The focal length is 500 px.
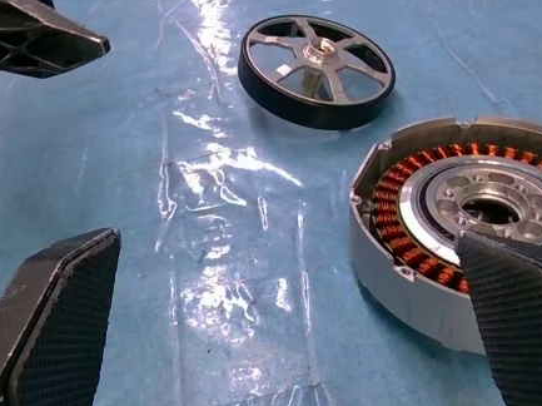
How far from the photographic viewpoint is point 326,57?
0.260m

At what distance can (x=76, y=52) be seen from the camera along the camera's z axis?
14.4cm

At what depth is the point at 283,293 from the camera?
18.4 cm

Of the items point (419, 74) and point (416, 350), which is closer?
point (416, 350)

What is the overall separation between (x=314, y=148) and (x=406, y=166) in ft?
0.213

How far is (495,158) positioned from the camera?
0.186 metres

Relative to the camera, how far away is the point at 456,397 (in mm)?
151

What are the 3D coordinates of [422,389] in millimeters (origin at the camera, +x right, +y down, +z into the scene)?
(46, 57, 154)

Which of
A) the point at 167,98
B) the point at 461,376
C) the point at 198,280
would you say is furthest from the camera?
the point at 167,98

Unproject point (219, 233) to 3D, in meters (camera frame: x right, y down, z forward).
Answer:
(-0.022, 0.013, 0.208)

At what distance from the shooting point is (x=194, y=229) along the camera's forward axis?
0.211 m

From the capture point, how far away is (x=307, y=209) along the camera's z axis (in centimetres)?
21.4

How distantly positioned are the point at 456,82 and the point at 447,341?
0.579 ft

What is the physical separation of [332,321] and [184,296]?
56mm

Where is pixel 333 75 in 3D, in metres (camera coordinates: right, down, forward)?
(0.032, -0.065, 0.255)

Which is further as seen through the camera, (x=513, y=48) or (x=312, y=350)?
(x=513, y=48)

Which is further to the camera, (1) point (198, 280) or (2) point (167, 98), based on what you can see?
(2) point (167, 98)

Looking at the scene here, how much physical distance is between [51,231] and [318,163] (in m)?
0.129

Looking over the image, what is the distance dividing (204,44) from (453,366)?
0.900 ft

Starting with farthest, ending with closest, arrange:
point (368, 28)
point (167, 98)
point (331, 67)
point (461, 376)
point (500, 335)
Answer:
point (368, 28)
point (167, 98)
point (331, 67)
point (461, 376)
point (500, 335)

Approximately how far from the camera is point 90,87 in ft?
1.038

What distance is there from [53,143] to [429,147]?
0.201 m

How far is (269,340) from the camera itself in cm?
17.0
